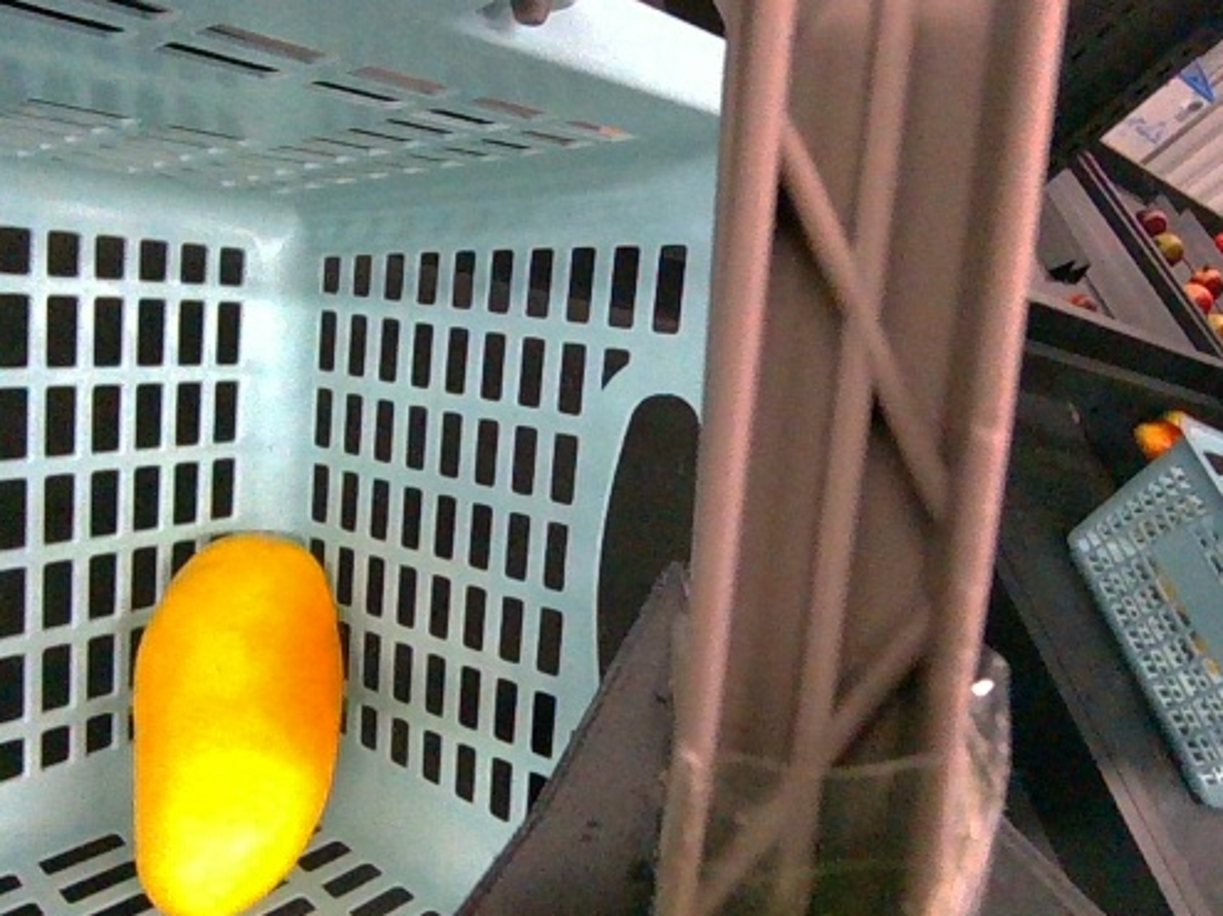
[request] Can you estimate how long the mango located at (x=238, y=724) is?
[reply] I'd say 11.4 cm.
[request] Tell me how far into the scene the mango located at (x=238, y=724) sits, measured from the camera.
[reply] The camera is 28.9 cm from the mango located at (x=238, y=724).
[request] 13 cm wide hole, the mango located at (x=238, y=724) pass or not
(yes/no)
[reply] Yes.
